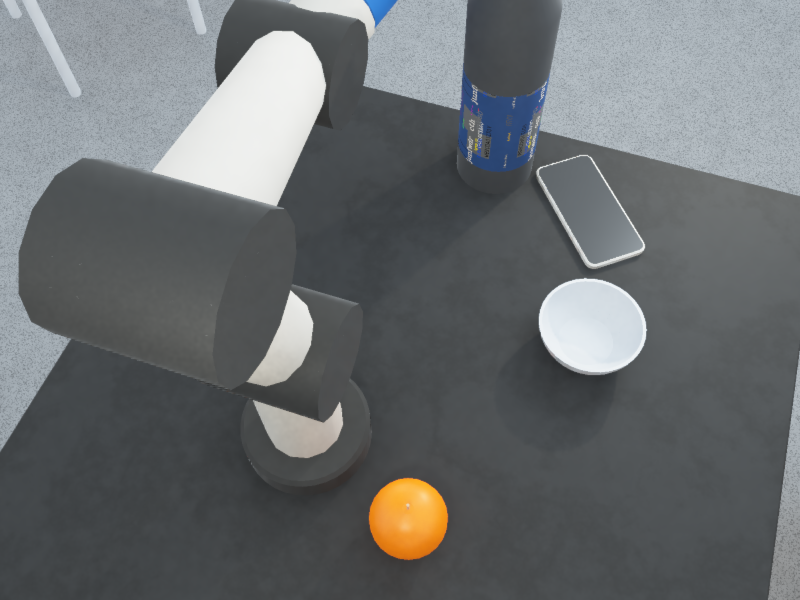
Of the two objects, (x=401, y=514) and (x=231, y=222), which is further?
(x=401, y=514)

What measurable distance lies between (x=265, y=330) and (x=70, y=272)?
0.101 m

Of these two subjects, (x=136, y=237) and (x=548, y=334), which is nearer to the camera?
(x=136, y=237)

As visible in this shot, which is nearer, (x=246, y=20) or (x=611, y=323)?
(x=246, y=20)

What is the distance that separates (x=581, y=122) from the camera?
205.5cm

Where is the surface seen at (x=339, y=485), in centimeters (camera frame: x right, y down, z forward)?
(-5.7, 17.3, 75.9)

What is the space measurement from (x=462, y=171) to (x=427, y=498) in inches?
15.71

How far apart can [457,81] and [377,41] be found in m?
0.262

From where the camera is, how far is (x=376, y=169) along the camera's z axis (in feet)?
3.126

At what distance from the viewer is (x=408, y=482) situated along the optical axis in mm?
708

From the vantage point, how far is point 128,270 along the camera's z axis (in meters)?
0.364

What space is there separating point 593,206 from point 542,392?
0.234m

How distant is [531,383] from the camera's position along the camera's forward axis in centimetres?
81.2

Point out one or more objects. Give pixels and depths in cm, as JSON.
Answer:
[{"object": "phone", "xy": [589, 212], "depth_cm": 90.6}]

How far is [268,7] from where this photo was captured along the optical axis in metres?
0.662

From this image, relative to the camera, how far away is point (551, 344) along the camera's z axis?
81.8cm

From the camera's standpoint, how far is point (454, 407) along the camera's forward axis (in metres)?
0.801

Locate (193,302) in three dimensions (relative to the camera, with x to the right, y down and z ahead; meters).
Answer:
(-0.091, 0.001, 0.358)
